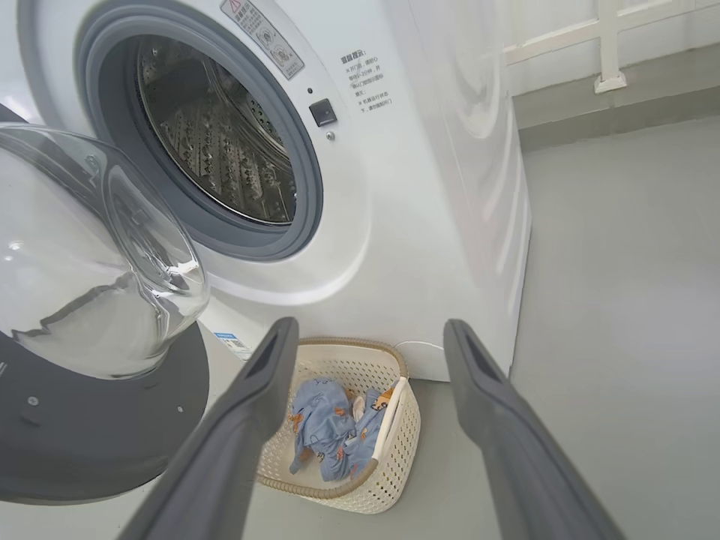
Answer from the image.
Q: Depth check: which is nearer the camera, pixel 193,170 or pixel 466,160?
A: pixel 466,160
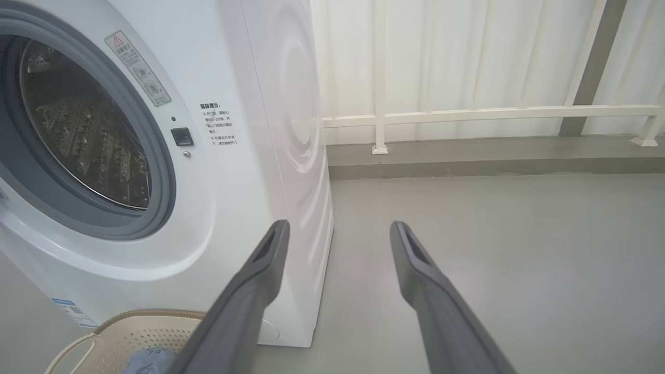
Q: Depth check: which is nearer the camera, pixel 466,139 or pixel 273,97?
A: pixel 273,97
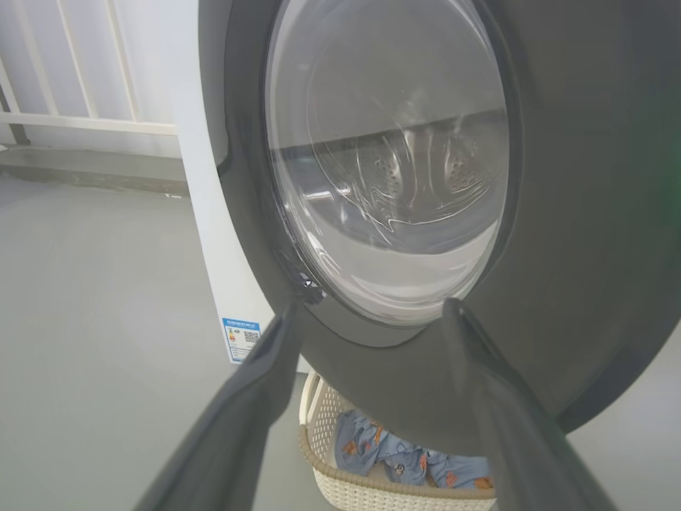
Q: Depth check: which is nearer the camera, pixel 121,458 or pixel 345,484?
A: pixel 345,484
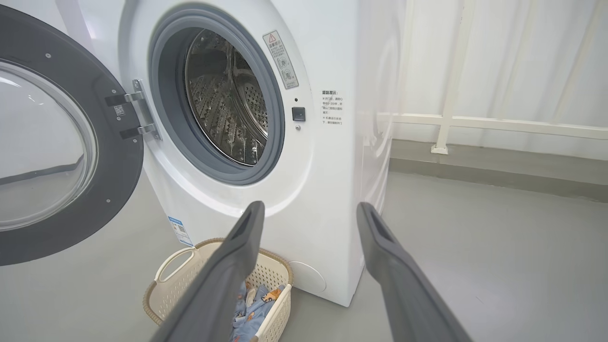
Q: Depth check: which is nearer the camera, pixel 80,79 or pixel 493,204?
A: pixel 80,79
